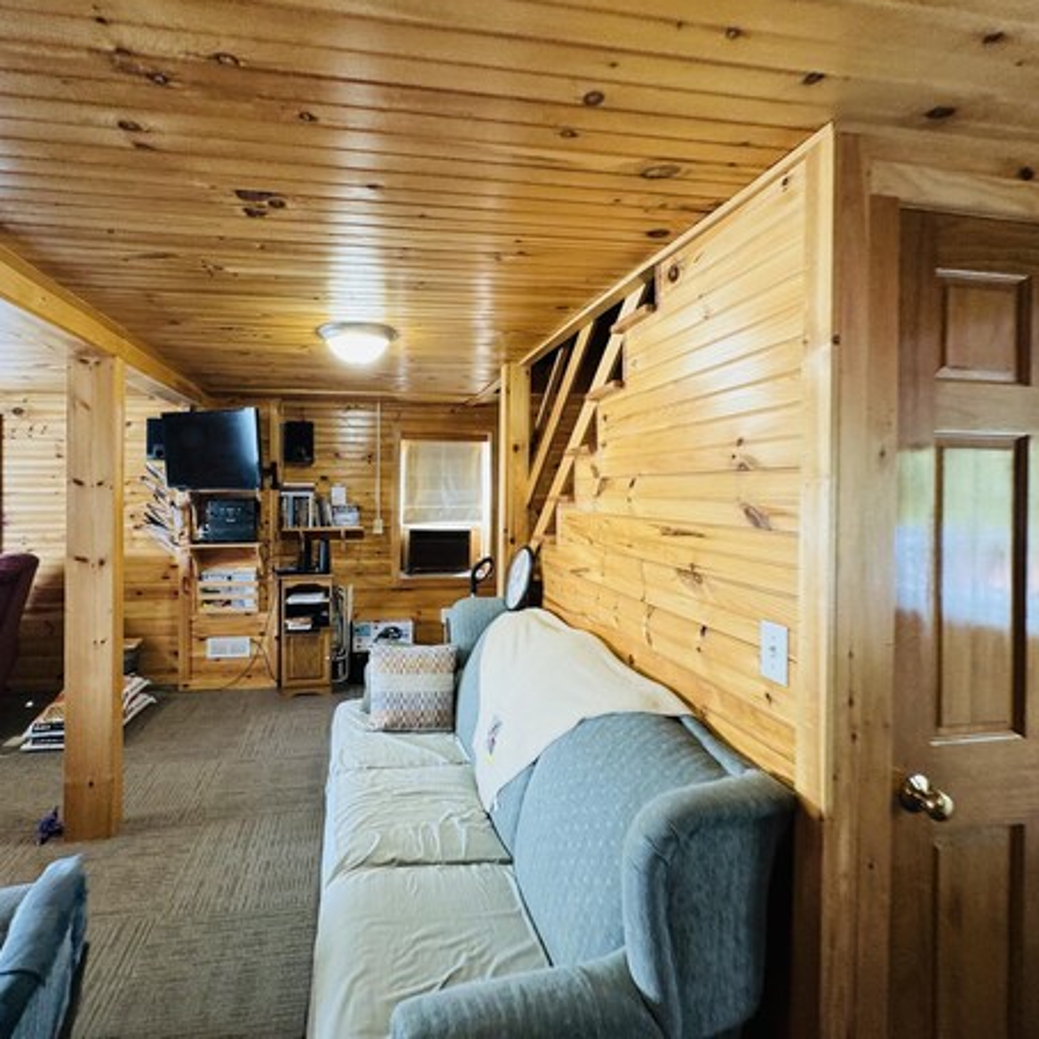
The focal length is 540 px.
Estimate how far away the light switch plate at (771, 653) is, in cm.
118.6
